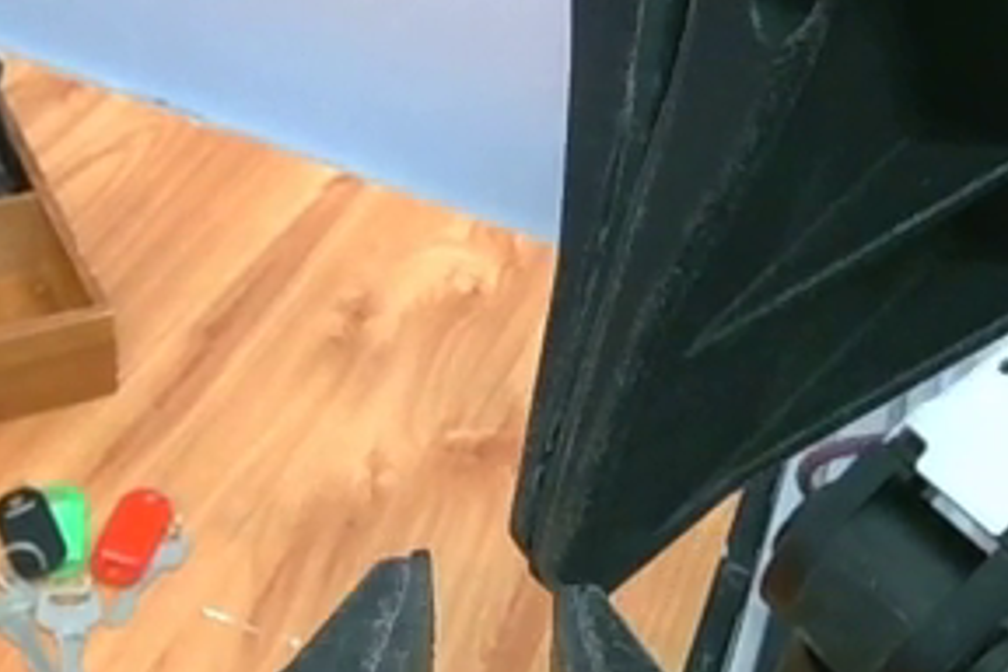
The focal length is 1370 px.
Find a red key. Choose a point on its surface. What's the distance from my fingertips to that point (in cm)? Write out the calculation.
Where the fingertips would meet: pixel (483, 606), depth ≈ 14.9 cm
Red key: pixel (138, 526), depth ≈ 55.4 cm
Forward = object depth − fingertip depth = 55.4 − 14.9 = 40.5 cm
Right of the fingertips ≈ -14.2 cm
Down from the fingertips ≈ 1.8 cm
Total distance = √(forward² + right² + down²) = √(40.5² + (-14.2)² + 1.8²) = 43.0 cm
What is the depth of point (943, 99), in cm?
16.5
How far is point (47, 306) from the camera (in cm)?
62.9
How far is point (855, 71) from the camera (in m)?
0.159
